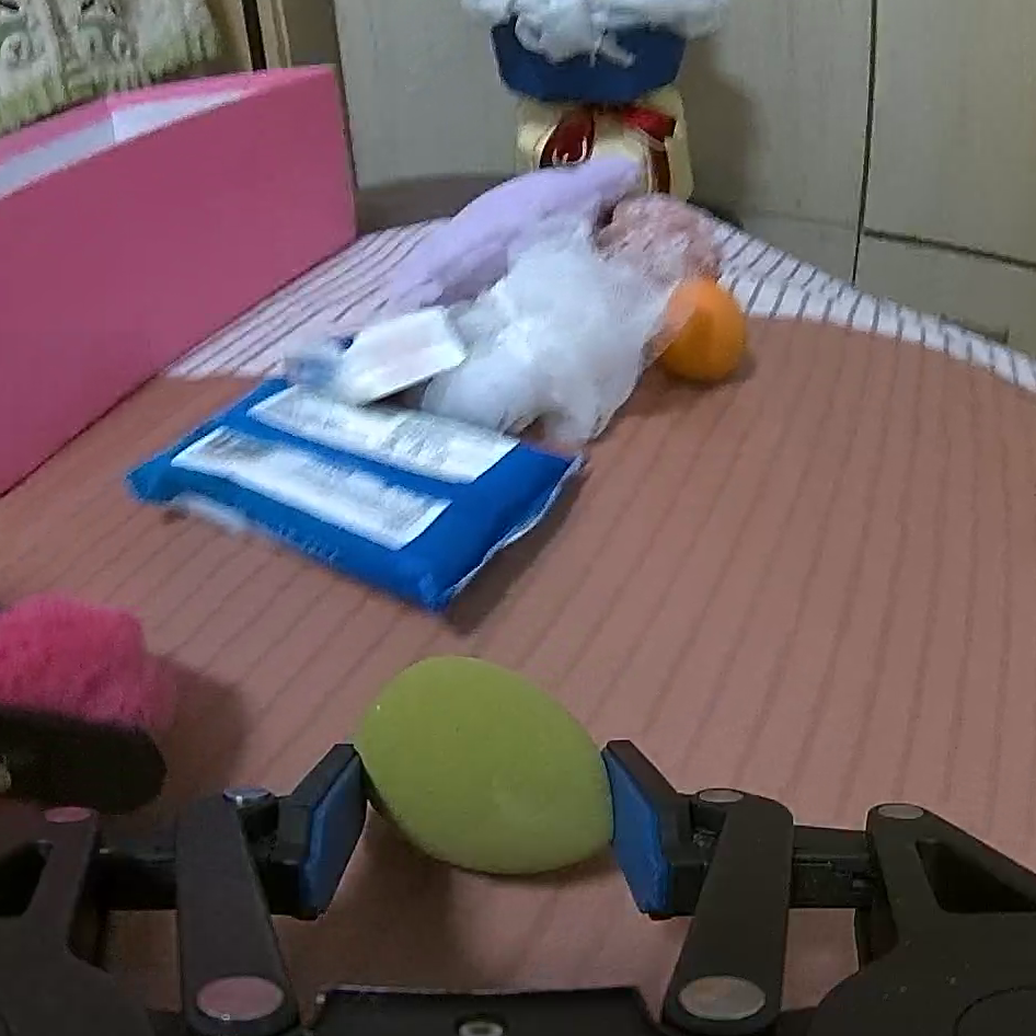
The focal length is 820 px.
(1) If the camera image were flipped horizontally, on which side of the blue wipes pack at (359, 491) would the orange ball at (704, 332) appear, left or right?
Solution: Left
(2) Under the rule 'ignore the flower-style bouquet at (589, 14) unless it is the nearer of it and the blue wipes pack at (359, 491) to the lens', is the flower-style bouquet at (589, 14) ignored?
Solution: Yes
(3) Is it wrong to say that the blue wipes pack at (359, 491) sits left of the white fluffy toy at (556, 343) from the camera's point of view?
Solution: No
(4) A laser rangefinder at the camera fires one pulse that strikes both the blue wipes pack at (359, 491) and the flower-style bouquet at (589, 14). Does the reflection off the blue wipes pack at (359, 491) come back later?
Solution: No
